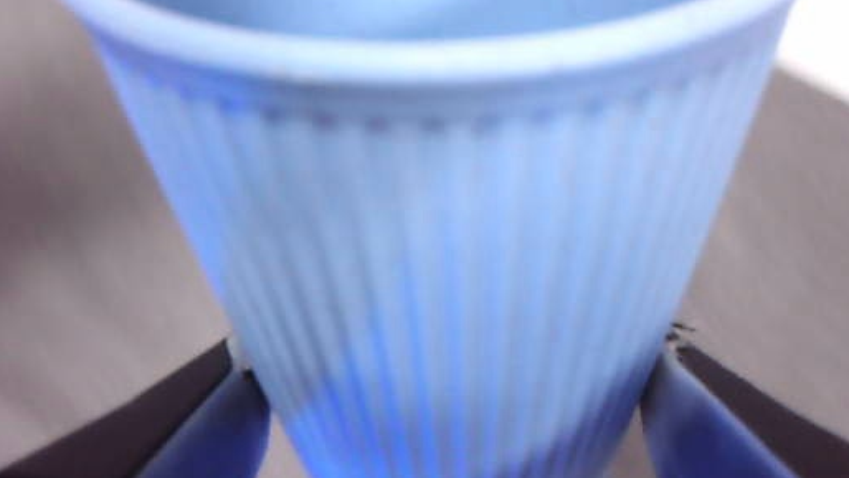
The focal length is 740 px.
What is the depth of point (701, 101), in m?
0.061
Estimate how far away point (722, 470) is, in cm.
9.7
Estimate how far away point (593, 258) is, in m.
0.069
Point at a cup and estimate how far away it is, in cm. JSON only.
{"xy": [445, 181], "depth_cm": 5.8}
